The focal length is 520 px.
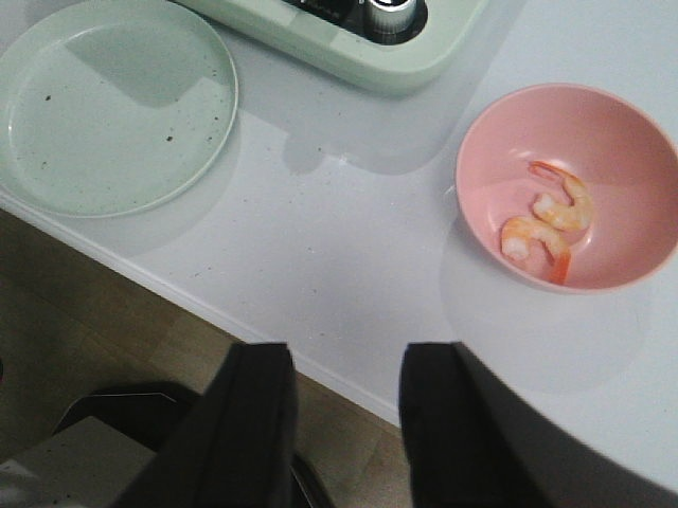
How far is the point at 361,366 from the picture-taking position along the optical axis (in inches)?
13.18

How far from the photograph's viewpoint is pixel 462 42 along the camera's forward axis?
34.3 centimetres

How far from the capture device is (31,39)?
39.6 centimetres

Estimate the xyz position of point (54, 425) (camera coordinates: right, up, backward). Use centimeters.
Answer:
(-58.3, -38.2, -109.0)

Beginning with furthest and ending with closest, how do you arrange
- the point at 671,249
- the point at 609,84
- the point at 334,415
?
the point at 334,415 → the point at 609,84 → the point at 671,249

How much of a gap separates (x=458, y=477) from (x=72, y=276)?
4.188 ft

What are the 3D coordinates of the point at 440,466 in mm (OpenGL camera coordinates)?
(16, -34, -79)

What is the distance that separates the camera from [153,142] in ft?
1.25

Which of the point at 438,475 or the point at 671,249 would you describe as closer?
the point at 438,475

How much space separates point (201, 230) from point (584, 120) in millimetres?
264

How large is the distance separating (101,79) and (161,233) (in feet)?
0.44

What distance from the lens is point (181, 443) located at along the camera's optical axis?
76mm

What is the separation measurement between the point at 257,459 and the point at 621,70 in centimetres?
43.2

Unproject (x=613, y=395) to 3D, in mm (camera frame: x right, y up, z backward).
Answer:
(173, -95, -327)

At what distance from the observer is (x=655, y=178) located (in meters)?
0.33

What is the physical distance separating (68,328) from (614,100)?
116.2 centimetres

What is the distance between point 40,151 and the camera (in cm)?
38.0

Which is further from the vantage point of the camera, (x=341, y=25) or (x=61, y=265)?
(x=61, y=265)

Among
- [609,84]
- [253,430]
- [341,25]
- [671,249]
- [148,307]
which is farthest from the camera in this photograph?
[148,307]

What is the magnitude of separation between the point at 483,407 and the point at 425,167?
306 millimetres

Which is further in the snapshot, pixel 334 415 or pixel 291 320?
pixel 334 415

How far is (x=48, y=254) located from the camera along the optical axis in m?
1.21

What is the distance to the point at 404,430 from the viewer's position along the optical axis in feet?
0.34
